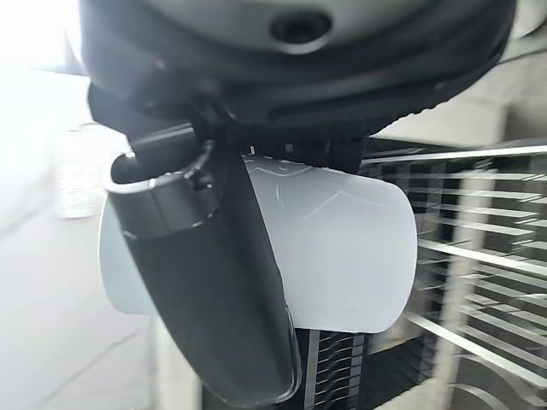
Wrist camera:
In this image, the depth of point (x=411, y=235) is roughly 108 millimetres.
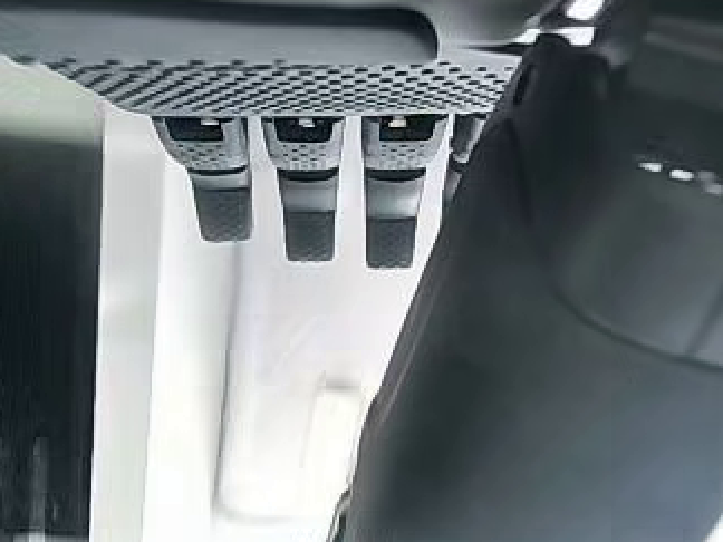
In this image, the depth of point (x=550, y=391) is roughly 66 millimetres.
